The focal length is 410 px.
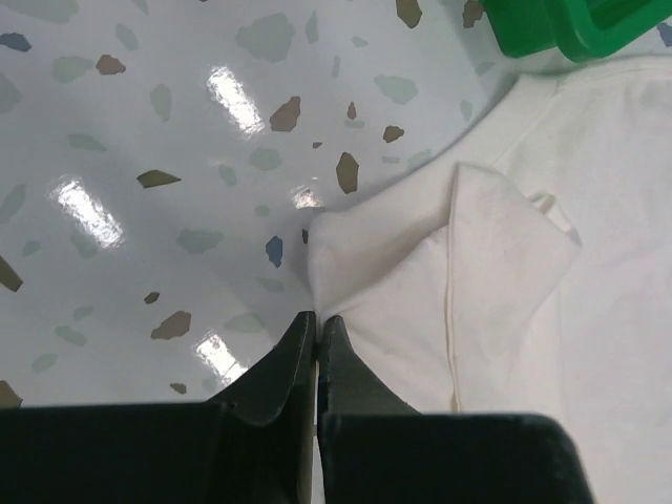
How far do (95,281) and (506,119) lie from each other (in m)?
0.23

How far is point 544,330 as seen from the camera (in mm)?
269

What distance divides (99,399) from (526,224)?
253 millimetres

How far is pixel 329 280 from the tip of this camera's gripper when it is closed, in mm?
74

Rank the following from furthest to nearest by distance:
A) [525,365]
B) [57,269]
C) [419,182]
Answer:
[525,365] → [419,182] → [57,269]

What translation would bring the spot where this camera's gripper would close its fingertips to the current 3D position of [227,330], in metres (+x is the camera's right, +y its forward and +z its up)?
(-0.051, 0.062, -0.014)

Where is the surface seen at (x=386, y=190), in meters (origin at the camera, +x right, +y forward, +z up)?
(0.024, 0.224, 0.035)

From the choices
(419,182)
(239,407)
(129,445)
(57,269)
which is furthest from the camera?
(419,182)

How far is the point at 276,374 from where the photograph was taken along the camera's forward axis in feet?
0.29

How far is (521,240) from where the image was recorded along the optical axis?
25.0 cm

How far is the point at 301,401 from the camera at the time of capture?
0.08 metres

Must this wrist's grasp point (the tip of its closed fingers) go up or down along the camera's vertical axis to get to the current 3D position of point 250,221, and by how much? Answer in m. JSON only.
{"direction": "up", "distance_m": 0.042}

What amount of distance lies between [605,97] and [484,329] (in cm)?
16.5

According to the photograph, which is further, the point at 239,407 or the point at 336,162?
the point at 336,162

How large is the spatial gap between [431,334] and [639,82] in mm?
213

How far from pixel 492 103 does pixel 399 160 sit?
0.221 feet

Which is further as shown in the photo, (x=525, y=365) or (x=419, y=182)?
(x=525, y=365)

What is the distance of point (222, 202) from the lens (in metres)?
0.20

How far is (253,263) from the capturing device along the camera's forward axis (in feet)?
0.69

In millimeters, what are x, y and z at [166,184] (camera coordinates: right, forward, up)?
(-83, 192, 33)

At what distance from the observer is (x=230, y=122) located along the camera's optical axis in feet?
0.64

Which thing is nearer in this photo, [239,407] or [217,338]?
[239,407]

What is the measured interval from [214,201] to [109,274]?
2.34 inches

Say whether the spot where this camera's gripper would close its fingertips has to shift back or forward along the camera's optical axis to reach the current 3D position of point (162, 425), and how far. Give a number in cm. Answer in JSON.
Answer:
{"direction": "back", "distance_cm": 11.6}

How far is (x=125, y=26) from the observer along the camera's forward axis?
17.7 cm

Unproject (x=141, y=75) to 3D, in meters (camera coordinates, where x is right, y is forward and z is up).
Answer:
(-0.090, 0.182, 0.081)

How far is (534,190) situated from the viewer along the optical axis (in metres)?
0.25
